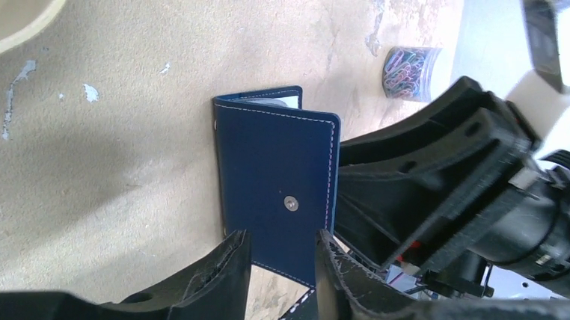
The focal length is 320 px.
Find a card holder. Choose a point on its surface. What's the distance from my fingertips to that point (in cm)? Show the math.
Where the fingertips would meet: at (282, 237), depth ≈ 14.8 cm
Card holder: at (275, 137), depth ≈ 16.4 cm
Ahead = object depth - fingertip depth = 16.4 - 14.8 = 1.6 cm
Right of the fingertips ≈ -0.4 cm
Down from the fingertips ≈ -4.8 cm
Distance = √(ahead² + right² + down²) = √(1.6² + (-0.4)² + (-4.8)²) = 5.1 cm
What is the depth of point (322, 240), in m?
0.126
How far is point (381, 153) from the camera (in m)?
0.197
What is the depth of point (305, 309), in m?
0.351
